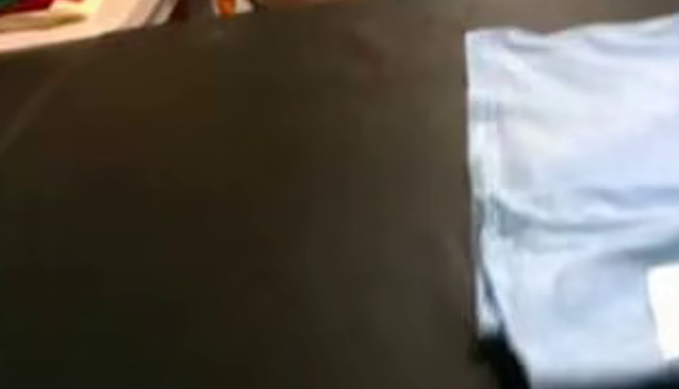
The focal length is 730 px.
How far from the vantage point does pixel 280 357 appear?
11.52 inches

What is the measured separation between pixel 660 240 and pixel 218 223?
21.9 cm

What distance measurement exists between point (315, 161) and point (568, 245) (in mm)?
169

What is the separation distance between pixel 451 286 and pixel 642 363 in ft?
0.300

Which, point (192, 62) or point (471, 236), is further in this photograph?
point (192, 62)

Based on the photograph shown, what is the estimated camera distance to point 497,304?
0.277m

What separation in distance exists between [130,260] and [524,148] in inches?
8.28

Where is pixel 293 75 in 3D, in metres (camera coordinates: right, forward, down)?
(-0.030, 0.525, -0.083)

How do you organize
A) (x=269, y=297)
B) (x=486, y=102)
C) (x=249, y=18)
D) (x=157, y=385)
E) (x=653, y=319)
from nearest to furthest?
(x=653, y=319), (x=157, y=385), (x=269, y=297), (x=486, y=102), (x=249, y=18)

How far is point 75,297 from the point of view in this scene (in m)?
0.353

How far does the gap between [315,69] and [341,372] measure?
29.7 cm

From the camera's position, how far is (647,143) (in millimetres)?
364

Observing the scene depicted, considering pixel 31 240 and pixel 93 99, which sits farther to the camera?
pixel 93 99

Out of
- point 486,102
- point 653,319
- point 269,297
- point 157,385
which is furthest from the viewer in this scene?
point 486,102

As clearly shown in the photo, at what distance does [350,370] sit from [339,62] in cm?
30.2

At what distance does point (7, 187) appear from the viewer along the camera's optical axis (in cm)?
45.9

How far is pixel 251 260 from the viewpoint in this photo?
1.154 ft

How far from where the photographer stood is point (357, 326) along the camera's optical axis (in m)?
0.299

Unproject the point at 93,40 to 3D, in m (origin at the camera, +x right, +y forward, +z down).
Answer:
(-0.211, 0.668, -0.132)

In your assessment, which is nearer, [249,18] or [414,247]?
[414,247]

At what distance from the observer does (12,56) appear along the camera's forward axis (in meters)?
0.666

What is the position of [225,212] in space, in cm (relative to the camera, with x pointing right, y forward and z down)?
(-5.9, 39.3, 1.0)

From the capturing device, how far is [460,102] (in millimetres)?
448
